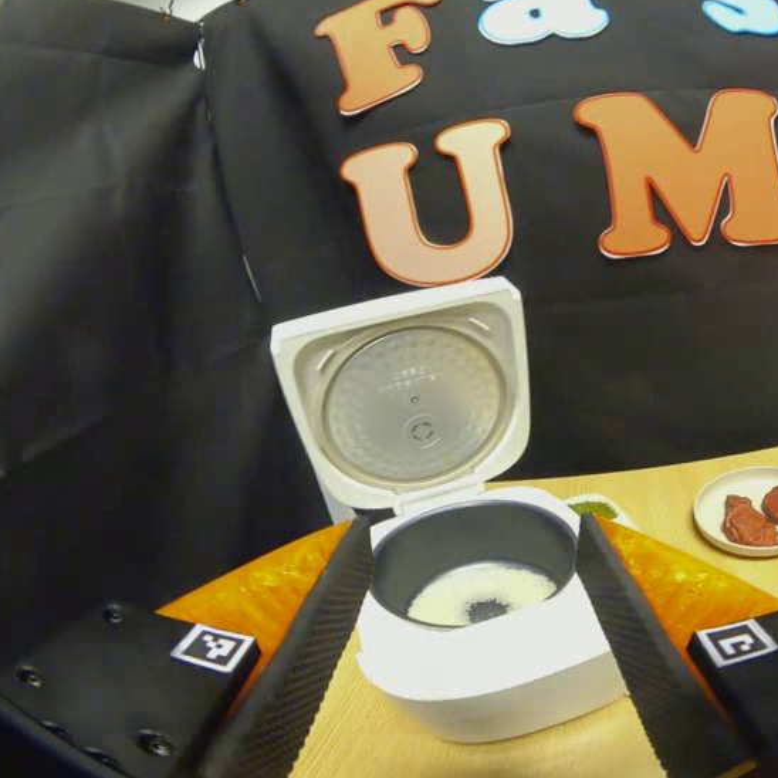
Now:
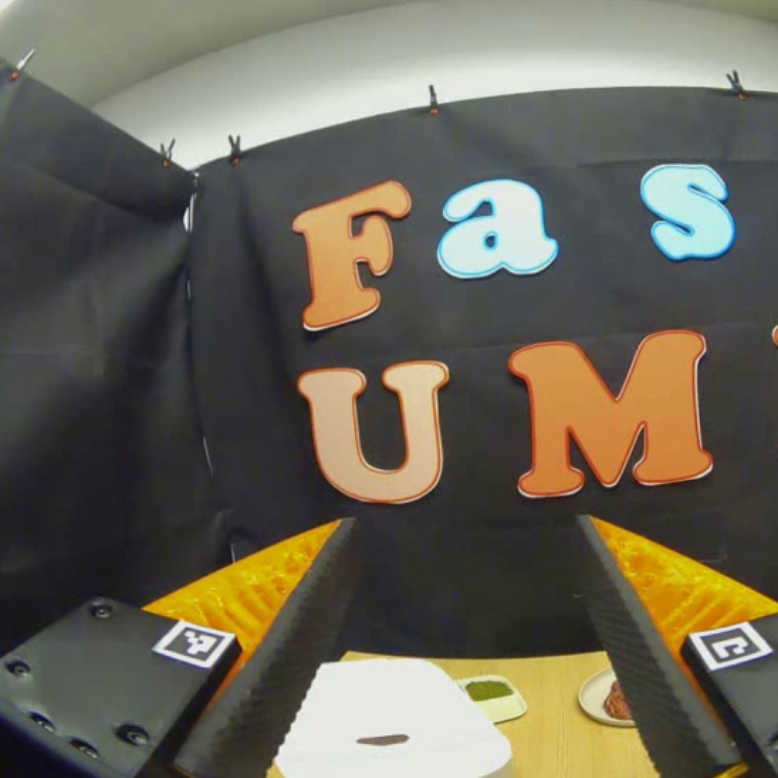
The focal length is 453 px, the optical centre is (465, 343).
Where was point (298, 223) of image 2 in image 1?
[321, 28]
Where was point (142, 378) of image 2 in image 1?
[169, 202]
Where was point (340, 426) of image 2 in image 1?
[392, 205]
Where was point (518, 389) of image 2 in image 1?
[588, 139]
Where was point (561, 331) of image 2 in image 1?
[626, 85]
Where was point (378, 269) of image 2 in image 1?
[416, 47]
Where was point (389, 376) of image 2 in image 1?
[443, 141]
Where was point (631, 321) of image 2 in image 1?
[697, 80]
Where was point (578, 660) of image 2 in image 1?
[684, 471]
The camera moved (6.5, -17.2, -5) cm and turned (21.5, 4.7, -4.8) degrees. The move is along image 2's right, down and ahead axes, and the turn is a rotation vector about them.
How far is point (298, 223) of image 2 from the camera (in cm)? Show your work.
In image 1: (321, 28)
Lens distortion: too large to triangulate
Depth by eye ≈ 100.8 cm
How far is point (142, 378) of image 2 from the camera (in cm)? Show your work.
In image 1: (169, 202)
Lens distortion: too large to triangulate
Depth by eye ≈ 78.4 cm
